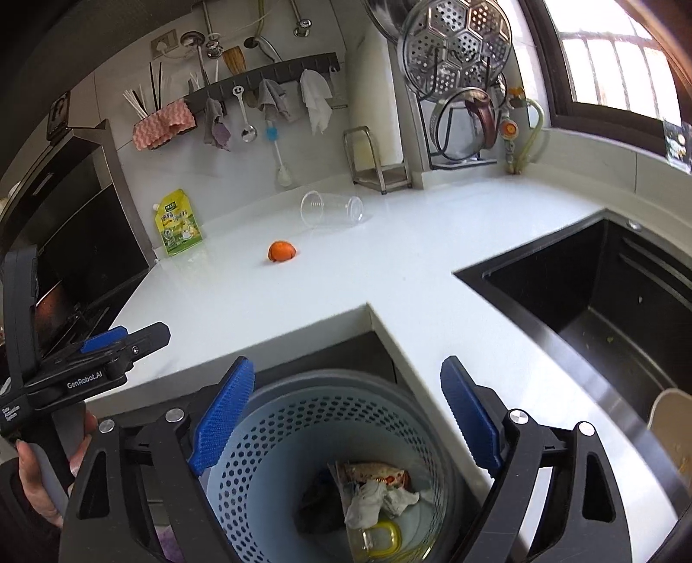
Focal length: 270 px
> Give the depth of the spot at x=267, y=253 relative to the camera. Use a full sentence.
From where the picture was taken, the spot at x=267, y=253 is about 445 mm away.
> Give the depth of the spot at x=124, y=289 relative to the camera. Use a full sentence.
From where the picture was taken, the spot at x=124, y=289 is about 578 mm away.
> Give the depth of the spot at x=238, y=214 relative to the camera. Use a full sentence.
From where the picture was taken, the spot at x=238, y=214 is about 712 mm away.
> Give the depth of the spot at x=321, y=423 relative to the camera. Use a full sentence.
From where the picture was taken, the spot at x=321, y=423 is about 327 mm away.
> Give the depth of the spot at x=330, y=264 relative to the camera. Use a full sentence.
From where the picture was taken, the spot at x=330, y=264 is about 350 mm away.
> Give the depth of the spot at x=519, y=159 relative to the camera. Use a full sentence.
From where the picture was taken, the spot at x=519, y=159 is about 532 mm away.
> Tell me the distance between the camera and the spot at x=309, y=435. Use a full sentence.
The spot at x=309, y=435 sits 333 mm from the camera.
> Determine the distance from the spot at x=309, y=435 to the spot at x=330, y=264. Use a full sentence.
The estimated distance from the spot at x=330, y=264 to the spot at x=309, y=435 is 239 mm.
